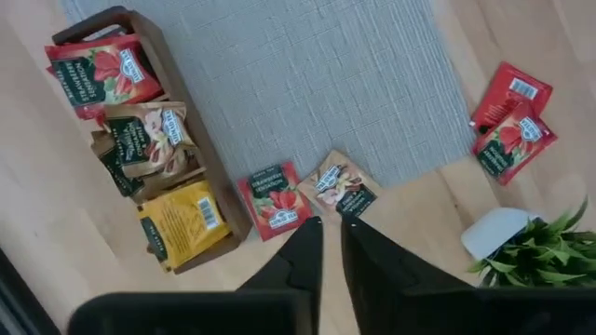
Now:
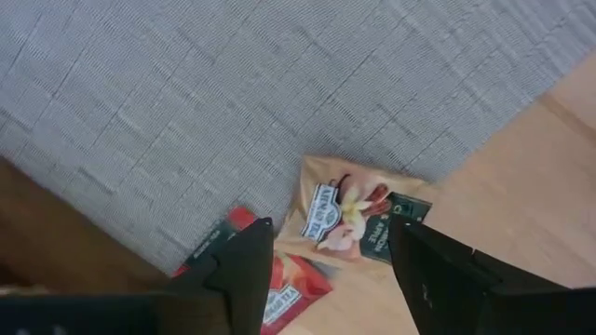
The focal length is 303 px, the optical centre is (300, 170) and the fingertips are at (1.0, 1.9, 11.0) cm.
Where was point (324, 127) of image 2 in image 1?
[346, 141]
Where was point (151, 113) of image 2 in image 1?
[272, 100]
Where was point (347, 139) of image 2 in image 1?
[353, 151]
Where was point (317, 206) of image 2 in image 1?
[327, 174]
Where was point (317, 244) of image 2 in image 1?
[318, 193]
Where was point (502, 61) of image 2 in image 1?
[426, 147]
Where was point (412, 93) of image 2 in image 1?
[387, 144]
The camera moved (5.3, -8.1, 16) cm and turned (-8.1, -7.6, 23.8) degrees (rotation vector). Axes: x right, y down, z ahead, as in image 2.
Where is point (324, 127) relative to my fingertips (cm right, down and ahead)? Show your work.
In image 1: (346, 141)
Lens distortion: small
Corrected for the turn = (346, 141) rotated by (8.1, 7.6, -23.8) degrees = (363, 71)
Disparity in y = 71 - 127 = -56 px
Pixels from centre = 71 - 170 = -99 px
Depth = (focal length * move down - pixels from centre * move ahead) / disparity = (303 * (-8.1) - (-99) * 16) / (-56) = (-2454.3 - (-1584)) / (-56) = -870.3 / (-56) = 15.5 cm
Right of the camera = (x - centre x) * depth / focal length = (324 - 300) * 15.5 / 303 = 1.2 cm
Down from the camera = (y - centre y) * depth / focal length = (127 - 170) * 15.5 / 303 = -2.2 cm
Offset = (right, down, depth) - fingertips = (1.2, -2.2, 15.5) - (1.0, 1.9, 11.0) = (0.2, -4.1, 4.5) cm
Between the fingers? no
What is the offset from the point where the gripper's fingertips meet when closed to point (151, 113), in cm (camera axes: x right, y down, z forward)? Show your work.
In image 1: (272, 100)
Lens distortion: small
Corrected for the turn = (272, 100) rotated by (8.1, 7.6, -23.8) degrees = (275, 65)
Disparity in x = 275 - 151 = 124 px
Pixels from centre = 275 - 300 = -25 px
Depth = (focal length * move right - pixels from centre * move ahead) / disparity = (303 * 5.3 - (-25) * 16) / 124 = (1605.9 - (-400)) / 124 = 2005.9 / 124 = 16.2 cm
Right of the camera = (x - centre x) * depth / focal length = (151 - 300) * 16.2 / 303 = -8.0 cm
Down from the camera = (y - centre y) * depth / focal length = (113 - 170) * 16.2 / 303 = -3.0 cm
Offset = (right, down, depth) - fingertips = (-8.0, -3.0, 16.2) - (1.0, 1.9, 11.0) = (-9.0, -4.9, 5.2) cm
Between the fingers? no
